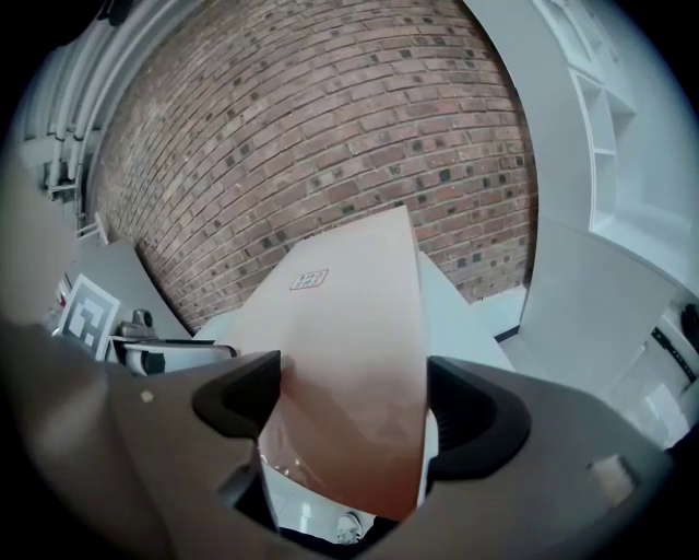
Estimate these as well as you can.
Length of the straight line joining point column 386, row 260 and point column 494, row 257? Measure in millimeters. about 769 millimeters
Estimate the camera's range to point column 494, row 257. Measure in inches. about 23.4 inches
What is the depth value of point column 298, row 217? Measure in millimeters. about 554 millimeters
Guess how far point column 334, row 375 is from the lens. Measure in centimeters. about 7.6 centimeters
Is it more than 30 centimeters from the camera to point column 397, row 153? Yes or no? yes
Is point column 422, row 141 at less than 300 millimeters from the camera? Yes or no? no
